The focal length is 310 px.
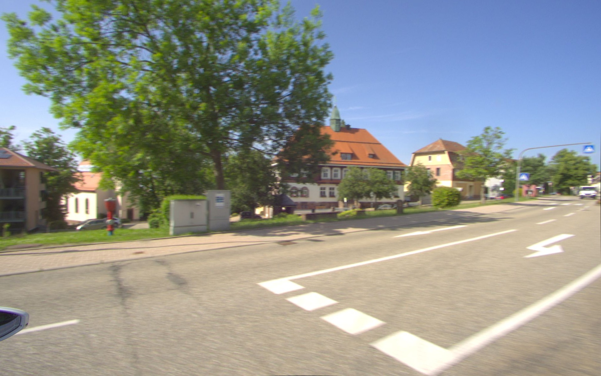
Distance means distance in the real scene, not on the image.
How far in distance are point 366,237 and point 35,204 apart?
56347 mm

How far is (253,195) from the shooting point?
45.6 m

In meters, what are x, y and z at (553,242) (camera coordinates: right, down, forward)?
(6.83, 1.28, 8.31)

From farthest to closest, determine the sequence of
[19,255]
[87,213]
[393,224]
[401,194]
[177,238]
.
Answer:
[87,213]
[401,194]
[393,224]
[177,238]
[19,255]

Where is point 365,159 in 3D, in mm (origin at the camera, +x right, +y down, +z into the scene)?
(13435, -6763, 64205)

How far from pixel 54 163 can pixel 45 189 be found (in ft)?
54.0

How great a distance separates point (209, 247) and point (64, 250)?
3.47m

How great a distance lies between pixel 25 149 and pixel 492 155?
79.7 meters

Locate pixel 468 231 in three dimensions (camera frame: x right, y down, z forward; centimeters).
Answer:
(594, 128, 1086)

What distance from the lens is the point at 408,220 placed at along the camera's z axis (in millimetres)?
14466

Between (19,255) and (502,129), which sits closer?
(19,255)

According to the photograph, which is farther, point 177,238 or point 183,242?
point 177,238

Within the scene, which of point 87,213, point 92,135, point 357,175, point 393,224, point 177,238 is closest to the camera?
point 177,238

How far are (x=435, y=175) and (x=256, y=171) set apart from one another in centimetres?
6435

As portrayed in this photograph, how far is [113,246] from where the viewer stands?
8074 mm

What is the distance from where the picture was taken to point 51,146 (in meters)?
64.9

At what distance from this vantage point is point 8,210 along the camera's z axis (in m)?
46.1

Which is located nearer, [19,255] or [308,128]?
[19,255]

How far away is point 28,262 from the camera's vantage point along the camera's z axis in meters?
6.48

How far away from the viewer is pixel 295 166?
42.2 ft

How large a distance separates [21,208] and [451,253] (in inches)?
2354

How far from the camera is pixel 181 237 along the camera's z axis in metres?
9.45

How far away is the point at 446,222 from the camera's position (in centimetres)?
1385
